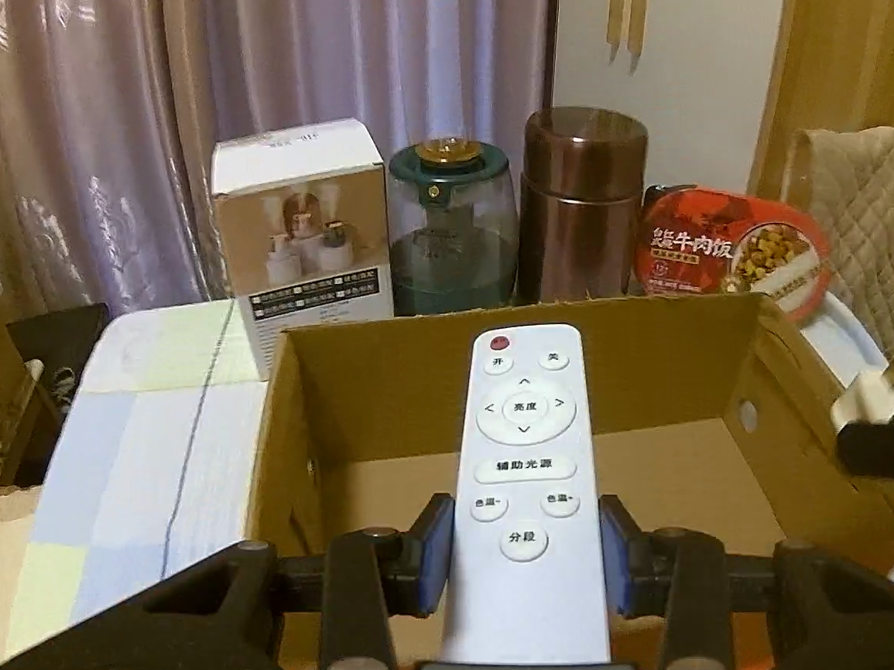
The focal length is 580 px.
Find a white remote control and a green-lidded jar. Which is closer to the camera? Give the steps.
White remote control: pixel (553, 575), depth: about 12.5 cm
Green-lidded jar: pixel (450, 186), depth: about 43.3 cm
Compare the depths: 12.5 < 43.3
Closer to the camera: white remote control
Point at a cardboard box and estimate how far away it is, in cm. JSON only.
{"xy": [282, 186], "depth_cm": 37.4}
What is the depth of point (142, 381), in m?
0.458
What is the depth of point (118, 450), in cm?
39.5
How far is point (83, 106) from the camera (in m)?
0.947
